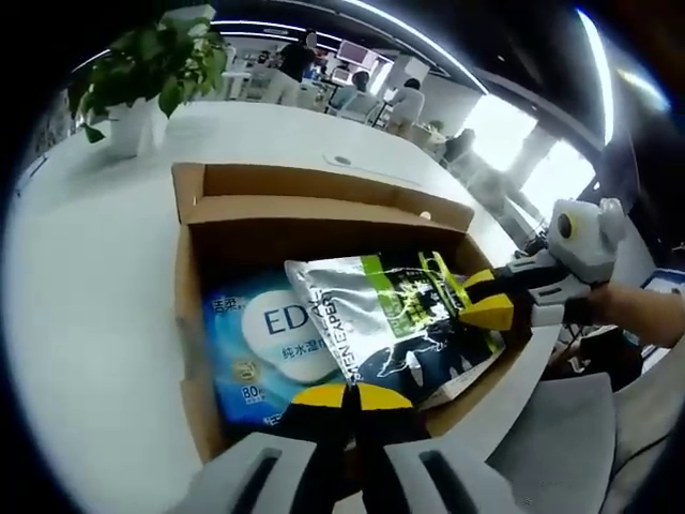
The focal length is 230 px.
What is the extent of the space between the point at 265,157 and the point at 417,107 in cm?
294.9

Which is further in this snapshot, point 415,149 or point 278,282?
point 415,149

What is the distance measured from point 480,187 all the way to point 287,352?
11.127 feet

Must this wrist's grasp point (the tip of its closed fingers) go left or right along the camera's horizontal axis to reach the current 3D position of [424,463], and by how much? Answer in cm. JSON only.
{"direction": "right", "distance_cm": 2.5}

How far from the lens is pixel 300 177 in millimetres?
267

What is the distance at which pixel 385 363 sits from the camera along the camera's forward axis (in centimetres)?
12.9

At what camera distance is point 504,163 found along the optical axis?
127.47 inches

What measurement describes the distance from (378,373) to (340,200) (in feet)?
0.816

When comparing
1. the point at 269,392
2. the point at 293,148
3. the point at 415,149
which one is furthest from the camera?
the point at 415,149

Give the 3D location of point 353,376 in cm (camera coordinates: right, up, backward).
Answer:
(0.0, -5.4, -11.7)

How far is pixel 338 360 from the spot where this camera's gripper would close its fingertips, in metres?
0.008

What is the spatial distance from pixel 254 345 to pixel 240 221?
0.080 metres

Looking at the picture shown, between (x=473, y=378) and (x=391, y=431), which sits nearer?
(x=391, y=431)

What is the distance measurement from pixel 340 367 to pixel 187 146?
490 millimetres

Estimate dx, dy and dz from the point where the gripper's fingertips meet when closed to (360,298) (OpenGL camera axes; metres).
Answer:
(0.007, 0.037, -0.027)

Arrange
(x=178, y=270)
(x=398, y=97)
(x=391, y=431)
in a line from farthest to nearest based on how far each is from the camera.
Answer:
(x=398, y=97)
(x=178, y=270)
(x=391, y=431)

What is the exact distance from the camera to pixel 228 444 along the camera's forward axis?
0.291 feet

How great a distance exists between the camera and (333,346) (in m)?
0.125

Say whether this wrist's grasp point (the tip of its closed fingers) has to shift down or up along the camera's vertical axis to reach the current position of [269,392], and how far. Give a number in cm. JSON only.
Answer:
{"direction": "down", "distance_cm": 2.0}

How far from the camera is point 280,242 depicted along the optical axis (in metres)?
0.153

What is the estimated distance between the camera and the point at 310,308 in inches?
5.35

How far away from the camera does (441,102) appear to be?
347.0 centimetres

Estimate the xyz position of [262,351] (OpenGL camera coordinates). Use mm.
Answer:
(-58, -47, -132)

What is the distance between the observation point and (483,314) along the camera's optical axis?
160mm

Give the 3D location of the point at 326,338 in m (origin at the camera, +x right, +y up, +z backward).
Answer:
(-0.015, -0.035, -0.126)

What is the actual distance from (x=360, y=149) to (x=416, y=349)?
0.620 m

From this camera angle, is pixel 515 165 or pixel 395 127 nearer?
pixel 395 127
